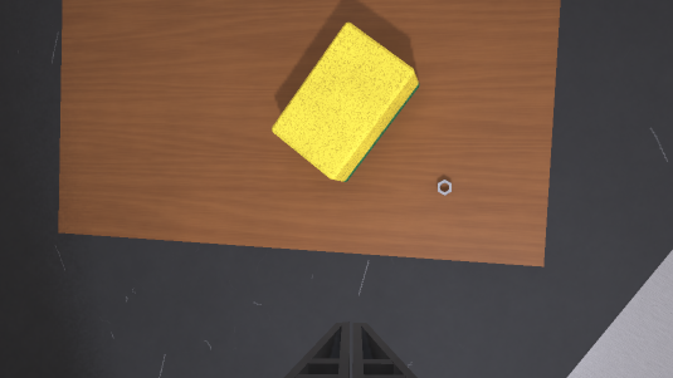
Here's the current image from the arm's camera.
Q: Gripper needs to face the sponge at (346, 103). What's the shift across and up/down?
a. left: 0 in, up: 3 in
b. left: 0 in, down: 3 in
A: a
Q: Identify whether the nut at (442, 183) is left or right of the gripper in the image.
a. right
b. left
A: a
Q: To center the spot at (482, 68) on the gripper's axis, what sideways and vertical motion is required?
a. left: 4 in, up: 4 in
b. right: 4 in, up: 4 in
c. left: 4 in, down: 4 in
d. right: 4 in, down: 4 in
A: b
